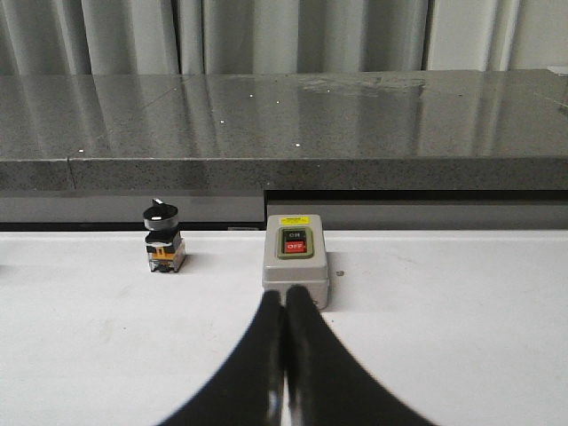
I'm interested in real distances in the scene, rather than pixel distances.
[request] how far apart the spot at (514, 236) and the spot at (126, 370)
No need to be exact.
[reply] about 43 cm
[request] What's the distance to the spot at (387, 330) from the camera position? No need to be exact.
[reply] about 37 cm
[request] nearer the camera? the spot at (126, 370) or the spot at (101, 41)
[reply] the spot at (126, 370)
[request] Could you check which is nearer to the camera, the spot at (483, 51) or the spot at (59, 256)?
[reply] the spot at (59, 256)
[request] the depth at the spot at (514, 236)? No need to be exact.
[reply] about 51 cm
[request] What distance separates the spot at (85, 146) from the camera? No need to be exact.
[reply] about 54 cm
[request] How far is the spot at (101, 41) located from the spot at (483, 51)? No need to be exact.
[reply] about 90 cm
